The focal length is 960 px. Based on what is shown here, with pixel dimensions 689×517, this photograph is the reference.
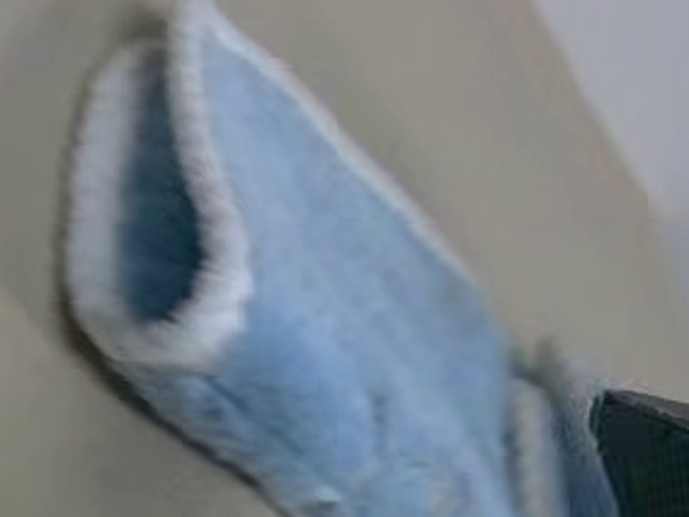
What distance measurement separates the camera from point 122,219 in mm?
148

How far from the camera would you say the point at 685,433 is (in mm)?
91

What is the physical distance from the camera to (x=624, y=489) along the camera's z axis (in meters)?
0.103

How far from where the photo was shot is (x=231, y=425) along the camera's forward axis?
152mm

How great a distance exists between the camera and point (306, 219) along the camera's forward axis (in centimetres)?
19.9

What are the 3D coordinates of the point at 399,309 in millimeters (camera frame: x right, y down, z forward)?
(12, 13, 236)

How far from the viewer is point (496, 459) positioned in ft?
0.883

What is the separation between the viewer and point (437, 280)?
0.267 metres

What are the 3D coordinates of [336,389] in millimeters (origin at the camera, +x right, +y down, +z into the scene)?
(-2, 25, 181)

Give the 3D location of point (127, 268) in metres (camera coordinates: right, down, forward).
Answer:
(-0.033, 0.001, 0.144)

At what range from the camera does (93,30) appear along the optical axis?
0.567 feet

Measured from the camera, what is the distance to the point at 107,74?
0.540 ft
